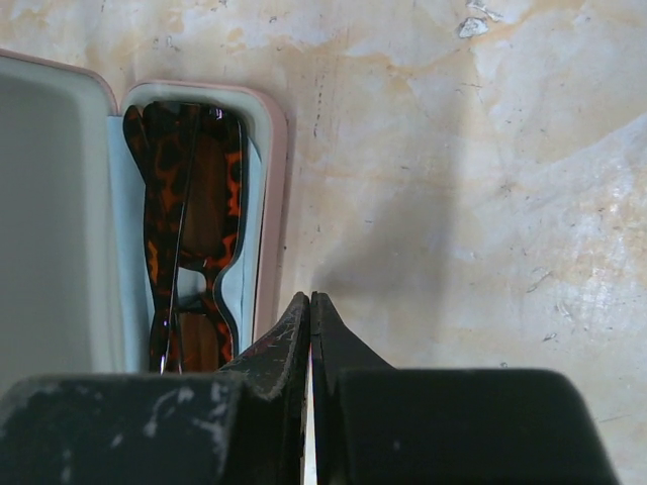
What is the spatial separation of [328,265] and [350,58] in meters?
0.07

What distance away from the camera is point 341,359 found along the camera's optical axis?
0.276ft

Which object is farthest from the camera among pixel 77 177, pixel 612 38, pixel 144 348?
pixel 144 348

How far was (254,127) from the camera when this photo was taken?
0.472 feet

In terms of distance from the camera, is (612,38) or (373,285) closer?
(612,38)

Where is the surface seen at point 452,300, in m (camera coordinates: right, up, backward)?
(0.045, -0.019, -0.138)

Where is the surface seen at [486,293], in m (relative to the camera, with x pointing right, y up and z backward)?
(0.055, -0.016, -0.133)

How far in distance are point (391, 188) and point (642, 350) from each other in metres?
0.09

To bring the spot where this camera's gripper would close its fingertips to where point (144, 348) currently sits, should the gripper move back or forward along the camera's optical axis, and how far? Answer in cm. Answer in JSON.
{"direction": "forward", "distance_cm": 2.3}

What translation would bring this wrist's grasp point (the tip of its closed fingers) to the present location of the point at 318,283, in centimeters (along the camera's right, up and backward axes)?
(0.2, 0.5, -0.6)

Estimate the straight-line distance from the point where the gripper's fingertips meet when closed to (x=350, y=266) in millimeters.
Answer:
19

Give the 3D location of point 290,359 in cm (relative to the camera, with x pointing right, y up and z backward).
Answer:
(-0.7, -2.4, -8.4)

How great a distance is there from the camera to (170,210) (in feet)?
0.50

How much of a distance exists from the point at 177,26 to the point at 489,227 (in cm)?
14.0

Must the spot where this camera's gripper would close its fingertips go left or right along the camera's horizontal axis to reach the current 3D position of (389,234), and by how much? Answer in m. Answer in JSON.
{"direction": "right", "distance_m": 0.027}

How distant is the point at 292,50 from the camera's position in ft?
0.46

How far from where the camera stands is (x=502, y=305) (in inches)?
5.20

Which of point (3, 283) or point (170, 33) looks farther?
point (170, 33)

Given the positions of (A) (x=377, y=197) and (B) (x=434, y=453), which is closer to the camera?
(B) (x=434, y=453)

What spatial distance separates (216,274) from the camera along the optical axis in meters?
0.16

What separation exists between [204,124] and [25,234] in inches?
2.74

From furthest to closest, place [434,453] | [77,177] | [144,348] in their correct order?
[144,348], [77,177], [434,453]

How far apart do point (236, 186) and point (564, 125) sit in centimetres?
11.0

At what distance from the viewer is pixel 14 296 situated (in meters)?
0.12

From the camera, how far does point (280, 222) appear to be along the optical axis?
0.16m

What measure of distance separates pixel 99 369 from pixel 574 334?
0.18 metres

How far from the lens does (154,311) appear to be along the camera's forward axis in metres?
0.17
